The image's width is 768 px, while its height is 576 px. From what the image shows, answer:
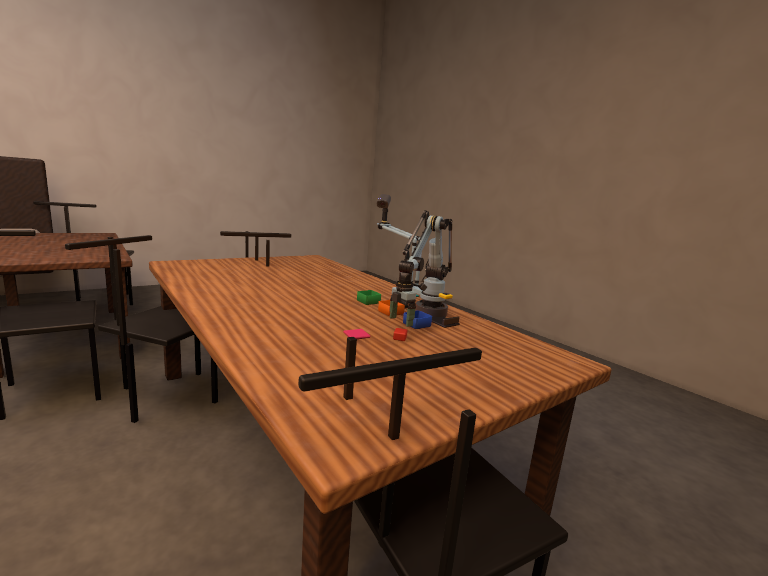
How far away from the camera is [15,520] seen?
5.097 feet

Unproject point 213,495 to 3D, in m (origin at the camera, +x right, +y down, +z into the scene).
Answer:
(-0.745, 0.906, 1.754)

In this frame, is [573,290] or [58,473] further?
[573,290]

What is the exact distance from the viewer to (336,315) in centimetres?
182.9

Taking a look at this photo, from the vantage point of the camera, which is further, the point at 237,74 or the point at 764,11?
the point at 237,74

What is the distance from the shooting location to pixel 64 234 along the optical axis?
11.389 ft

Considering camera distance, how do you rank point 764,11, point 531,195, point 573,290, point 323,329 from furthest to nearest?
point 531,195
point 573,290
point 764,11
point 323,329

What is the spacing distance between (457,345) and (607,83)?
3187 mm

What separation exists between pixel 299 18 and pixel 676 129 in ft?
14.55

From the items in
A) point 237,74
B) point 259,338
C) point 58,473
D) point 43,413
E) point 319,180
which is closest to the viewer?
point 259,338

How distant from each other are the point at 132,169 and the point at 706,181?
211.70 inches

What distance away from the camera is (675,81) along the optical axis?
10.099 feet

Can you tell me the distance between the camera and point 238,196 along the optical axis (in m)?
5.15

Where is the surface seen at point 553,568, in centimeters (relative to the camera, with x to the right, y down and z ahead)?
(65.1, 107.8, 154.3)

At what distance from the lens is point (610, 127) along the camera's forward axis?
347.5 centimetres

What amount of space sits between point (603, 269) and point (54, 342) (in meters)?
4.58

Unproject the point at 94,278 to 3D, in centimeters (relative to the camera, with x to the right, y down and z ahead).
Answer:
(-320.9, -10.5, 445.1)

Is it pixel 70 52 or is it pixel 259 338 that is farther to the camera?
pixel 70 52

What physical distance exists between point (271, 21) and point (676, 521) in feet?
19.45

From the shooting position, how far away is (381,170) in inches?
240.43

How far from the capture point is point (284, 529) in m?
1.61

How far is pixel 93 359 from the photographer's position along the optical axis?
2316 millimetres

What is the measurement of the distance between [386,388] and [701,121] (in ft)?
10.86
